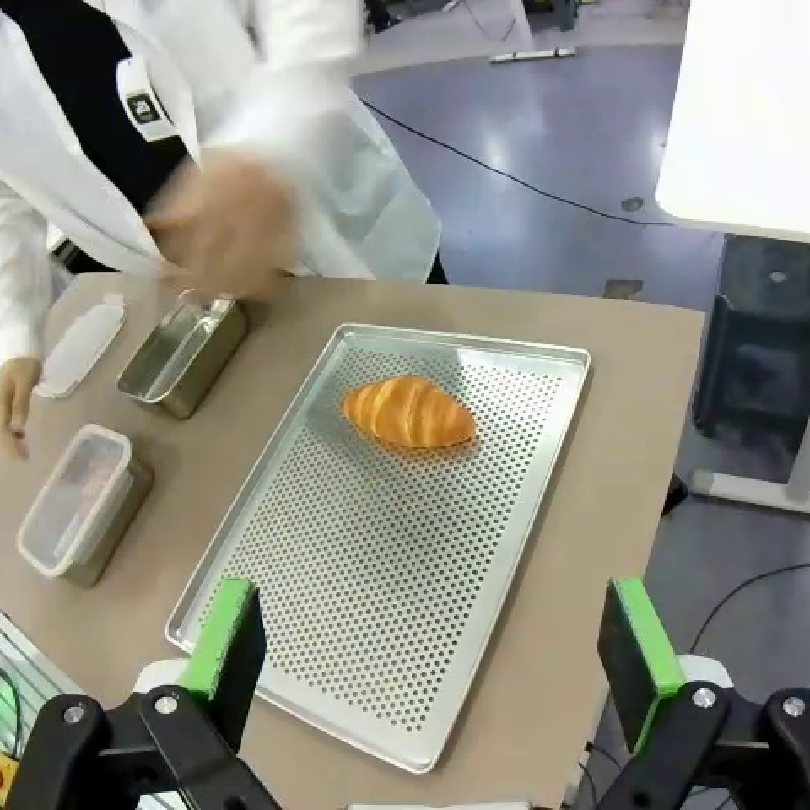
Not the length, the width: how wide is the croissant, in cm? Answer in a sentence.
The real-world width of the croissant is close to 7.2 cm.
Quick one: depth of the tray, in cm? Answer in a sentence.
The tray lies at roughly 51.5 cm from the camera.
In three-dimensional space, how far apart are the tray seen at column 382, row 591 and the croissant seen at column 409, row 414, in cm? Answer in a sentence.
The croissant lies at a distance from the tray of about 16.2 cm.
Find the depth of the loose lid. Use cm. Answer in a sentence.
The camera's distance to the loose lid comes out to 92.8 cm.
